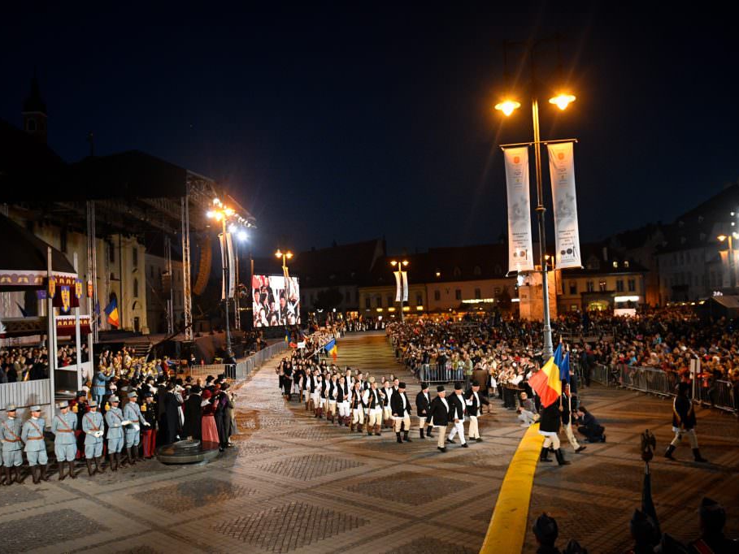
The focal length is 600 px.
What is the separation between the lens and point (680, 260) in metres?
74.9

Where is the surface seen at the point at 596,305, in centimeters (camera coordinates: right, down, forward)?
(2849, 353, 7544)

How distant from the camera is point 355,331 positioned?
59.8 m

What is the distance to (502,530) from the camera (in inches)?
332

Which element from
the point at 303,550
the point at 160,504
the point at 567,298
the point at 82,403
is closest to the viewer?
the point at 303,550

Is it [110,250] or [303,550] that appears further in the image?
[110,250]

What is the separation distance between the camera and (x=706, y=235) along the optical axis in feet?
235

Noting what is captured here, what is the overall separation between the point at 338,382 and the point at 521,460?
6.89m

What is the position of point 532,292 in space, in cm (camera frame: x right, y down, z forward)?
(870, 85, 3192)

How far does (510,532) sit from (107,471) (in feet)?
30.0

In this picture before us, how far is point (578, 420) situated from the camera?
14.4 meters

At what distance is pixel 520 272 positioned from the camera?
14063mm

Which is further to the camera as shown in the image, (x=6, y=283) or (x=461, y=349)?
(x=461, y=349)

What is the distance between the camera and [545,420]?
1225 cm

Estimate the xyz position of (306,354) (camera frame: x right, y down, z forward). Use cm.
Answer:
(-331, 410, 3142)

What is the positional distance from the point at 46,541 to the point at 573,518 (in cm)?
776

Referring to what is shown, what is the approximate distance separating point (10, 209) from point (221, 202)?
1425 centimetres

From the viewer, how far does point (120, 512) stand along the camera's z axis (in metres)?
9.95

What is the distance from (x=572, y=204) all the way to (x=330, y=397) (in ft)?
30.6

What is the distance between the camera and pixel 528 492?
10259 millimetres

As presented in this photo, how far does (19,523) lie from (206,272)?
27.4 m

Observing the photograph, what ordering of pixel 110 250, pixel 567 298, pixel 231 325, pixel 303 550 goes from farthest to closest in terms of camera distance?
pixel 567 298 → pixel 231 325 → pixel 110 250 → pixel 303 550

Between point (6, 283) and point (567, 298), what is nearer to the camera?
point (6, 283)
